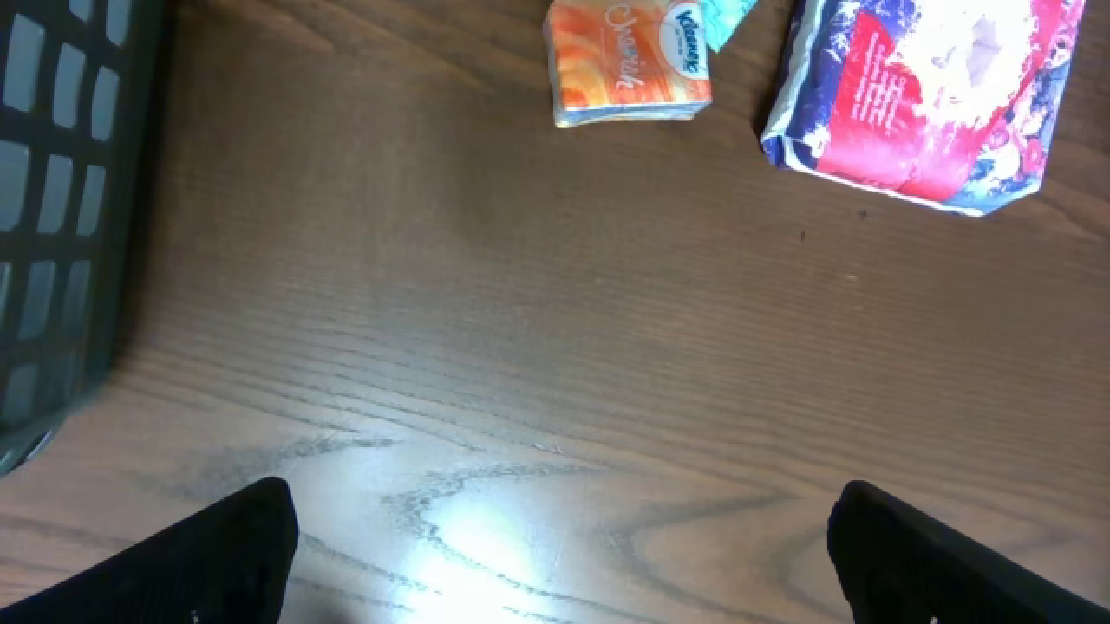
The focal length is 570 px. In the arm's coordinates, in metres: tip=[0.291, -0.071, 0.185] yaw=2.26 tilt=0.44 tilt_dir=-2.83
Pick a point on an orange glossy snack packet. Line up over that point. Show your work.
Orange glossy snack packet: pixel (626, 45)
Spot straight below the gripper: (491, 358)
Error right in the picture ≈ 0.060 m
Error up in the picture ≈ 0.146 m
Picture right, in the arm's axes = (cos(yaw), sin(yaw)) = (cos(2.26), sin(2.26)) = (-0.636, 0.772)
Picture up, in the arm's axes = (-sin(yaw), cos(yaw)) = (-0.772, -0.636)
Move = error right · picture right + error up · picture up = 0.060 · (-0.636, 0.772) + 0.146 · (-0.772, -0.636) = (-0.151, -0.047) m
New position = tip + move = (0.291, -0.071) + (-0.151, -0.047) = (0.140, -0.118) m
Length of the move = √((-0.151)² + (-0.047)²) = 0.158 m
Already lined up (within 0.02 m)? 0.158 ≥ 0.02, so no
